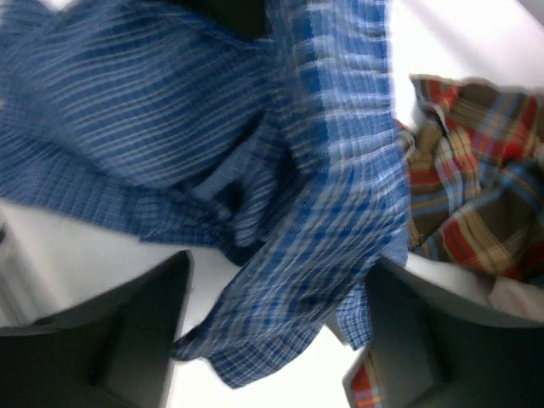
viewer distance to the spot at pixel (498, 172): 348 mm
depth of the spot at pixel (217, 259): 309 mm
farther-by the spot at pixel (145, 248) vs the spot at pixel (455, 350): 237 mm
camera proximity the spot at pixel (45, 252) vs the spot at pixel (104, 331): The spot at pixel (104, 331)
